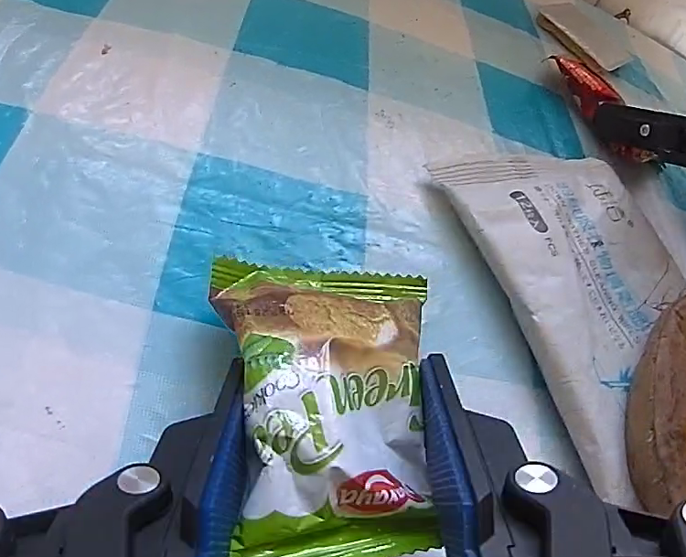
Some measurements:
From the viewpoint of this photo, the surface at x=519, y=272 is 167mm away.
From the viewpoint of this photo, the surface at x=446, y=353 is 158mm away.
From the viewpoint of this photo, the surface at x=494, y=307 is 173mm away.
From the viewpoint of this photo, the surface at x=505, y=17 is 299mm away.
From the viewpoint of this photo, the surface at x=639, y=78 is 333mm away.
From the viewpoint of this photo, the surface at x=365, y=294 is 130mm away.
